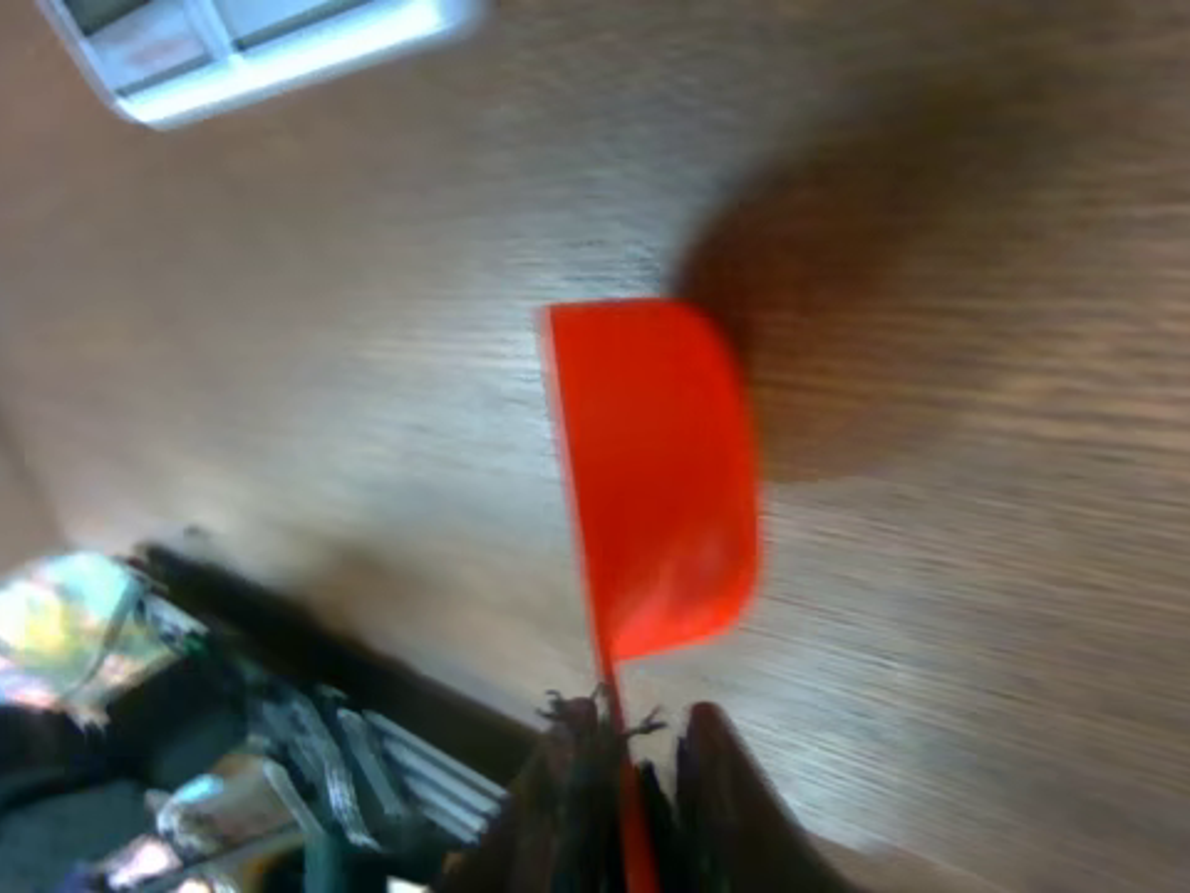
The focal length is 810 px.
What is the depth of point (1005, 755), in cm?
14.8
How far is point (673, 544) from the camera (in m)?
0.107
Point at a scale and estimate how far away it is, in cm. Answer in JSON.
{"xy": [182, 60], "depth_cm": 18.7}
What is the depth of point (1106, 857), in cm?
14.4
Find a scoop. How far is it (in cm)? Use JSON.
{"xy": [645, 385], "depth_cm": 11.0}
